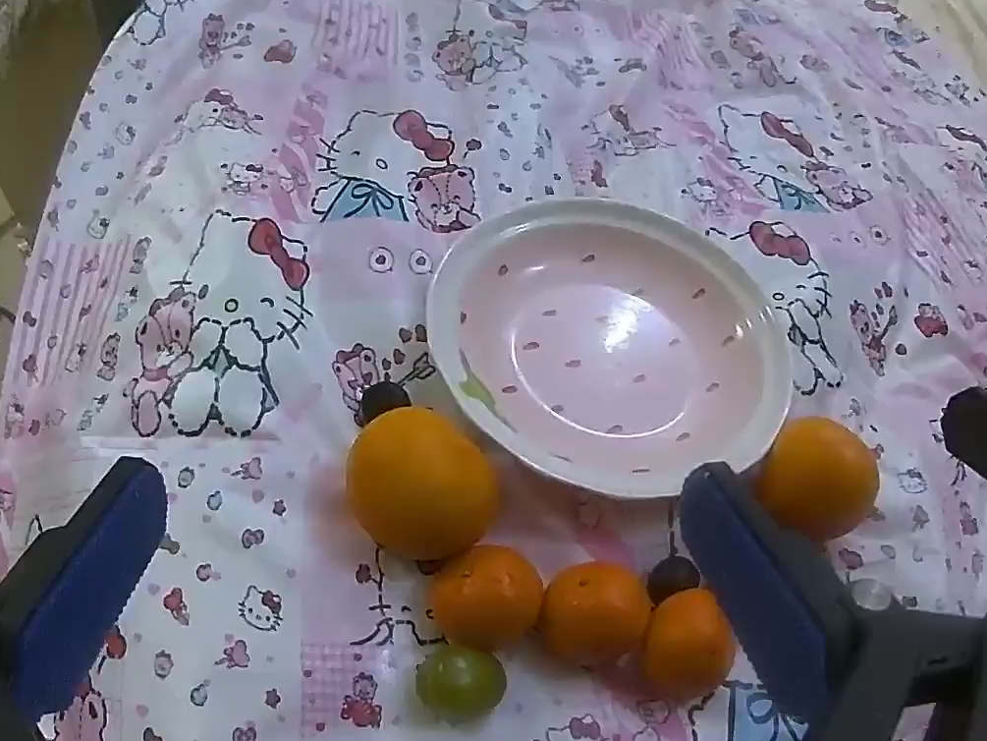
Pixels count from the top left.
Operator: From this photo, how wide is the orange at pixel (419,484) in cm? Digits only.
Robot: 6.2
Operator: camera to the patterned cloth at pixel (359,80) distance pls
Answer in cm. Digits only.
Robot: 48.3
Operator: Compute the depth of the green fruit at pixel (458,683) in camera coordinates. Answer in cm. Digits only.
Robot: 18.0
